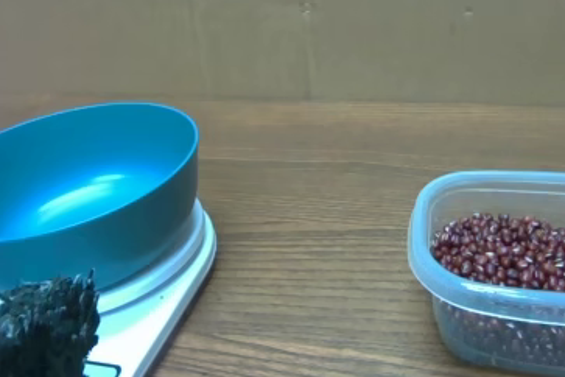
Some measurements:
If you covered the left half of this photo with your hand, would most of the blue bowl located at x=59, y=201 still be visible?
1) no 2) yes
1

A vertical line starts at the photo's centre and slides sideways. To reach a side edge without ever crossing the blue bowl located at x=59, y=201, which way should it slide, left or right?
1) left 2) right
2

